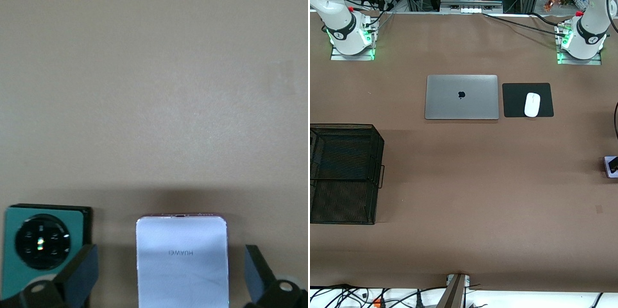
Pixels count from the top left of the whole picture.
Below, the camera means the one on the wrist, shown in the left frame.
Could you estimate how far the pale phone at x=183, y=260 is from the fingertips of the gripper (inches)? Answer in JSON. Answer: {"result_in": 1.0}
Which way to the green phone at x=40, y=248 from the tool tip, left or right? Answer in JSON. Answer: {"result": "left"}
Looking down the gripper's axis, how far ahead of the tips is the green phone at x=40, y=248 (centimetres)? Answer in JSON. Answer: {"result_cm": 3.9}
